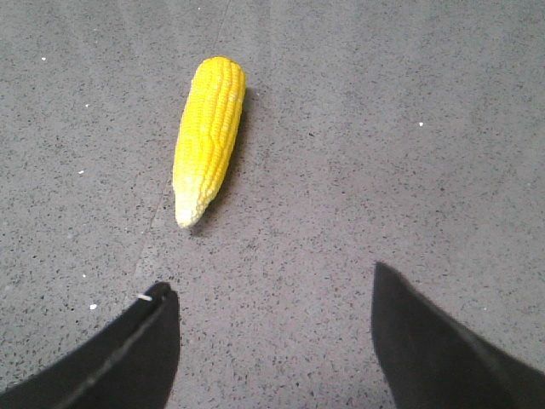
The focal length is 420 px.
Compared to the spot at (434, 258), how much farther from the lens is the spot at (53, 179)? Roughly 5.4 centimetres farther from the camera.
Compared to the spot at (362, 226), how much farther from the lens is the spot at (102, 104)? Roughly 9.8 centimetres farther from the camera.
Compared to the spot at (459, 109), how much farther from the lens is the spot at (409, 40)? Roughly 7.7 centimetres farther from the camera.
